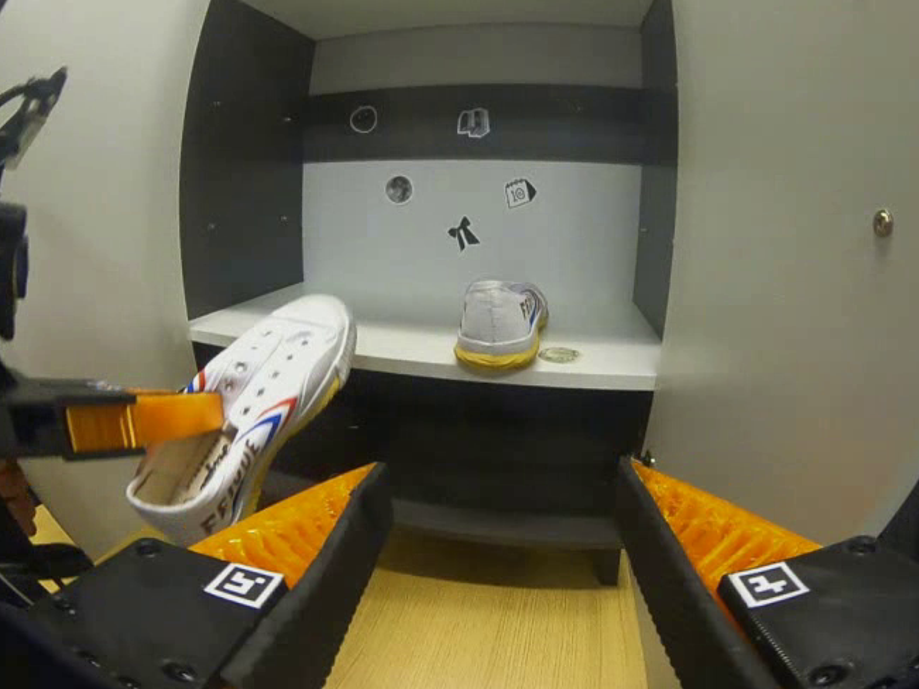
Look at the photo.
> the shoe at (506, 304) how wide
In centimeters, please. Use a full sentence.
The span of the shoe at (506, 304) from edge to edge is 6.5cm.
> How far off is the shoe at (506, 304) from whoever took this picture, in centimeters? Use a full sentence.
Seen from the camera, the shoe at (506, 304) lies at a depth of 34.9cm.
